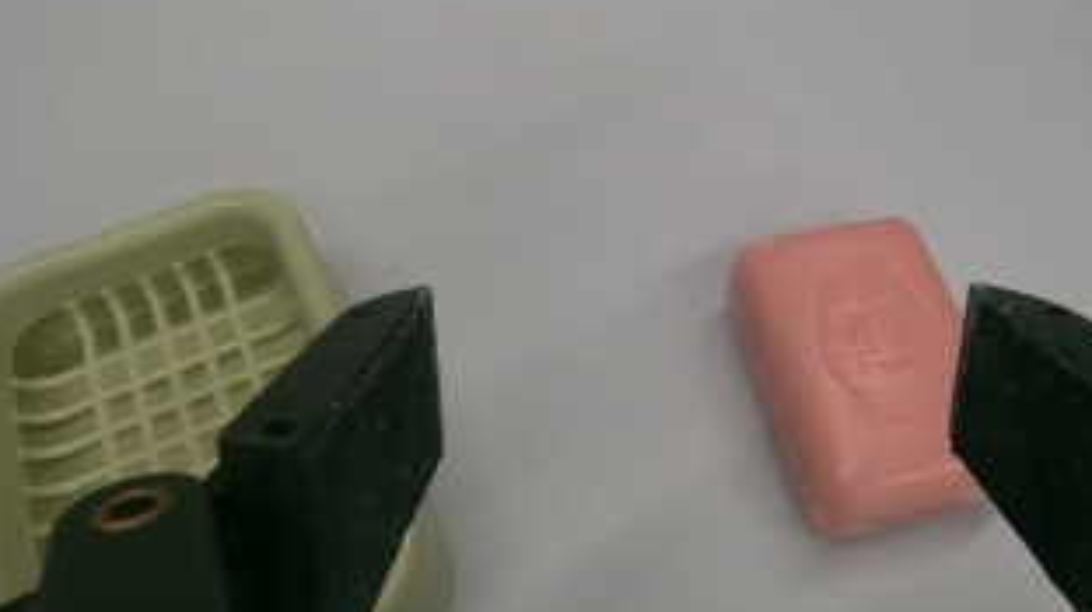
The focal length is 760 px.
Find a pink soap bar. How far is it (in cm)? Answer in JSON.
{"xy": [838, 295], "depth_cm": 18.8}
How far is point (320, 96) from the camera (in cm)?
25.9
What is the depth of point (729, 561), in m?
0.184
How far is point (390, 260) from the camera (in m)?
0.225
